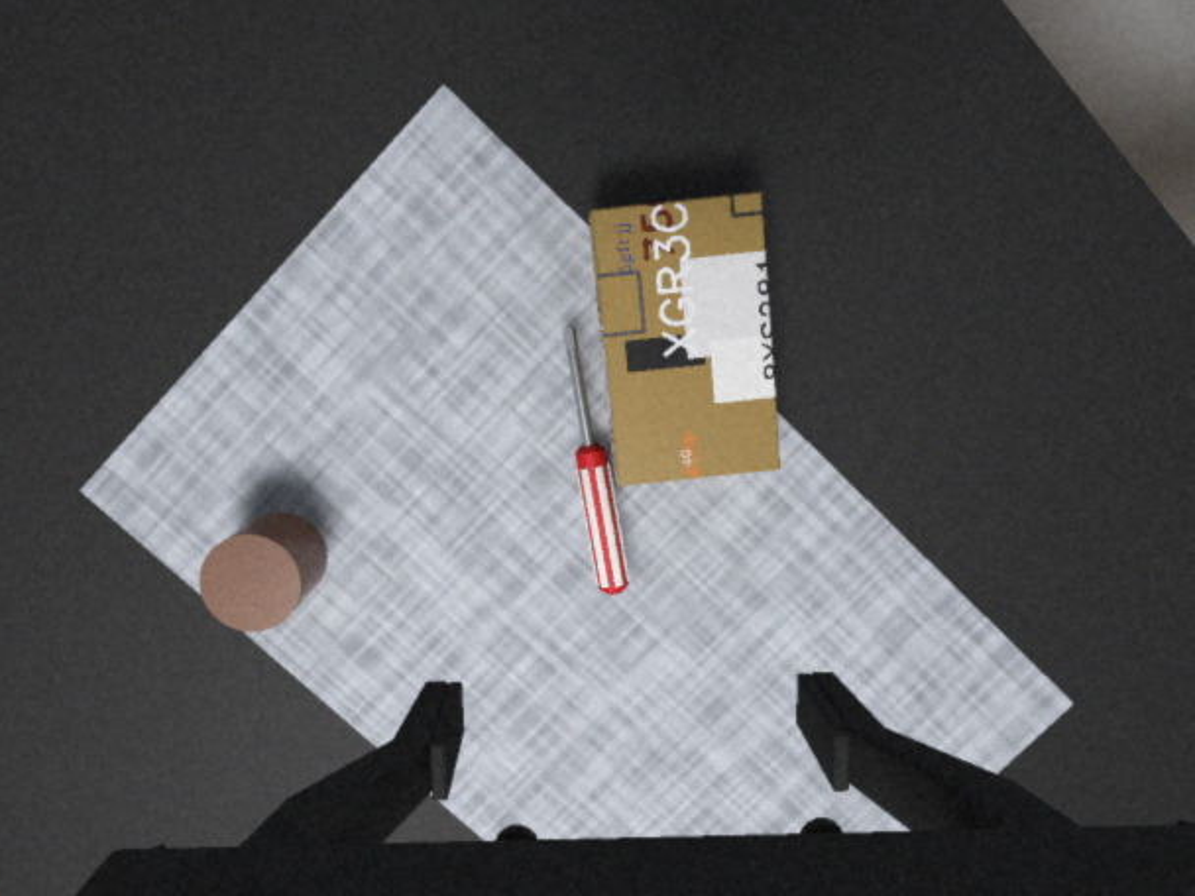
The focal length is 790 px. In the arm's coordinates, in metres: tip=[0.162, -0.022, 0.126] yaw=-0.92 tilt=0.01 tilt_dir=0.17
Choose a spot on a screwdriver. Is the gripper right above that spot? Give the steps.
Screwdriver: at (596, 488)
Spot straight below the gripper: (588, 472)
Error right in the image ≈ 0.003 m
Error up in the image ≈ -0.007 m
Image right, in the arm's axes = (cos(yaw), sin(yaw)) = (cos(-0.92), sin(-0.92)) = (0.606, -0.796)
Image up, in the arm's axes = (-sin(yaw), cos(yaw)) = (0.796, 0.606)
Move = error right * image right + error up * image up = 0.003 * (0.606, -0.796) + (-0.007) * (0.796, 0.606) = (-0.004, -0.007) m
Target = tip + move = (0.162, -0.022) + (-0.004, -0.007) = (0.158, -0.029) m
Length of the move = sqrt((-0.004)^2 + (-0.007)^2) = 0.008 m
Lined up (within 0.02 m)? 0.008 < 0.02, so yes
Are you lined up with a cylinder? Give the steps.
Cylinder: at (264, 572)
Spot straight below the gripper: (588, 472)
Error right in the image ≈ -0.144 m
Error up in the image ≈ -0.036 m
Image right, in the arm's axes = (cos(yaw), sin(yaw)) = (cos(-0.92), sin(-0.92)) = (0.606, -0.796)
Image up, in the arm's axes = (-sin(yaw), cos(yaw)) = (0.796, 0.606)
Move = error right * image right + error up * image up = -0.144 * (0.606, -0.796) + (-0.036) * (0.796, 0.606) = (-0.116, 0.093) m
Target = tip + move = (0.162, -0.022) + (-0.116, 0.093) = (0.046, 0.071) m
Length of the move = sqrt((-0.116)^2 + 0.093^2) = 0.149 m
Lined up (within 0.02 m)? 0.149 >= 0.02, so no
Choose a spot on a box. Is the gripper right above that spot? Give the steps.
Box: at (686, 338)
Spot straight below the gripper: (588, 472)
Error right in the image ≈ 0.042 m
Error up in the image ≈ 0.061 m
Image right, in the arm's axes = (cos(yaw), sin(yaw)) = (cos(-0.92), sin(-0.92)) = (0.606, -0.796)
Image up, in the arm's axes = (-sin(yaw), cos(yaw)) = (0.796, 0.606)
Move = error right * image right + error up * image up = 0.042 * (0.606, -0.796) + 0.061 * (0.796, 0.606) = (0.074, 0.004) m
Target = tip + move = (0.162, -0.022) + (0.074, 0.004) = (0.236, -0.018) m
Length of the move = sqrt(0.074^2 + 0.004^2) = 0.074 m
Lined up (within 0.02 m)? 0.074 >= 0.02, so no
